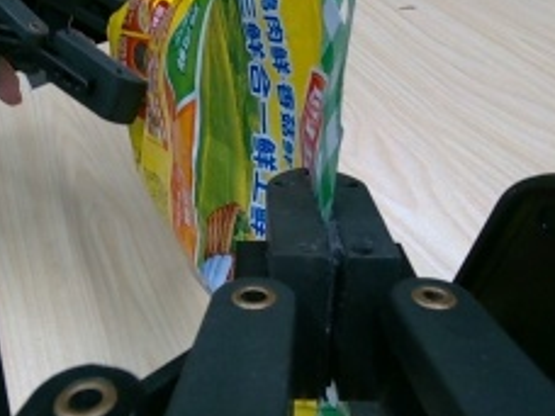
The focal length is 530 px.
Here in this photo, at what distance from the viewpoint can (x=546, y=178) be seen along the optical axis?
11.8cm

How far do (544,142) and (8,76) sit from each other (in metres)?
0.322

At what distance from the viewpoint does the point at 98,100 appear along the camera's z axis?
0.205m

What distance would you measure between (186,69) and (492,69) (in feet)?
1.007

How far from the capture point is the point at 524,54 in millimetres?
406

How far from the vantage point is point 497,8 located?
1.484 feet

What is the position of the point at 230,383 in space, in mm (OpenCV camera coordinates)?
(-5, 19, 57)

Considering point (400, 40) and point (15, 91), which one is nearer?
point (15, 91)

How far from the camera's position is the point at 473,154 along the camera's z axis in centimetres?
34.1

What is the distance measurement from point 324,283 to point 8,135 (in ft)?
1.244

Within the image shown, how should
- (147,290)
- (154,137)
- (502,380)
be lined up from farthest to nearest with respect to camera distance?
(147,290), (154,137), (502,380)

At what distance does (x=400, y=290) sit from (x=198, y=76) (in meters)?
0.108

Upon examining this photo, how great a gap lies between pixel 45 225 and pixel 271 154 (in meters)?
0.248

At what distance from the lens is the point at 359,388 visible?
0.277 feet

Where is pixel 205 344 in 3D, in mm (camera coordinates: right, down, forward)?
(-8, 16, 63)

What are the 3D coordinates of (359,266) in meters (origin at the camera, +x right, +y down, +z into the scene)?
(0.012, 0.009, 0.079)

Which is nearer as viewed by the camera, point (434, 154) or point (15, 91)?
point (15, 91)

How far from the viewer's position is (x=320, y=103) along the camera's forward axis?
9.1 centimetres

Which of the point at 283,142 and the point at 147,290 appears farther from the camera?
the point at 147,290

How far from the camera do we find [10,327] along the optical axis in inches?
11.13

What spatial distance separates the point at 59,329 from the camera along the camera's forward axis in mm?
280

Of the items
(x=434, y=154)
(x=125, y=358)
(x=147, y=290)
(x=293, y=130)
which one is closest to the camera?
(x=293, y=130)
